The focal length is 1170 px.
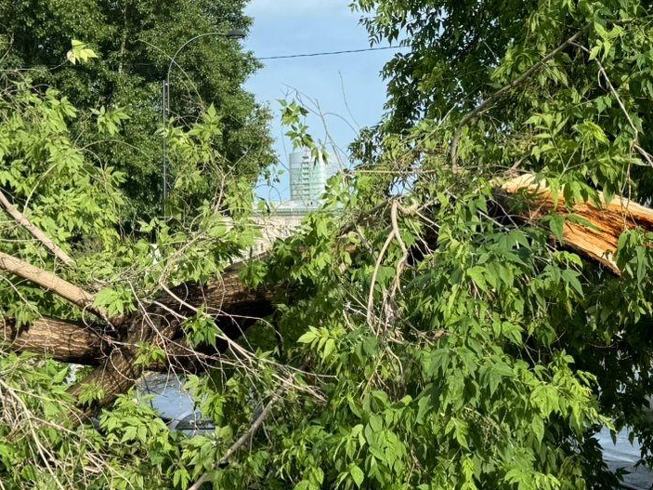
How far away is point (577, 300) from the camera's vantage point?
619cm

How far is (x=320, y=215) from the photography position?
20.2 ft

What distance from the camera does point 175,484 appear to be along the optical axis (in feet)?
21.5

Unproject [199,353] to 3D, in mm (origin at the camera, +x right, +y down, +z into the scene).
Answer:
(-741, 639, 6855)

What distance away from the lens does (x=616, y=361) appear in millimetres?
7461

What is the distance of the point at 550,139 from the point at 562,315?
103 centimetres

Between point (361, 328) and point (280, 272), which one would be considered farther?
point (280, 272)

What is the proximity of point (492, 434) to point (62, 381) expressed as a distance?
2.68 metres

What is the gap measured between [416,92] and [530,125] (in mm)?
3531

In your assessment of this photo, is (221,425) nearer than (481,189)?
No

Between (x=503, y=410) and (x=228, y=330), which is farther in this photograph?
(x=228, y=330)

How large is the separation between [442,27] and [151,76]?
18.6 metres

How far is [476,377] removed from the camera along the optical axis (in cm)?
471

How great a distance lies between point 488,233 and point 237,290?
2.20 m

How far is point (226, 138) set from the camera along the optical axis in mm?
25713

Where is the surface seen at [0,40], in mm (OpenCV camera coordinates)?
(-2159, -1350, 8006)

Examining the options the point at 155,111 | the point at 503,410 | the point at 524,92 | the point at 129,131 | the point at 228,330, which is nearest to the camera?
the point at 503,410

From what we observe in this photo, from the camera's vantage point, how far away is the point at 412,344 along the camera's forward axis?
17.4 feet

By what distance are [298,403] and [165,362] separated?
1.06 m

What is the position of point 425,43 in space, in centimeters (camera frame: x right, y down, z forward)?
(82, -164, 961)

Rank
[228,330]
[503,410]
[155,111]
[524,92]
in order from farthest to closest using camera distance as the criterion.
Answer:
[155,111] > [228,330] > [524,92] > [503,410]

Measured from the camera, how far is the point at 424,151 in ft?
19.9

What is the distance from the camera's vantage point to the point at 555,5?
6.01 m
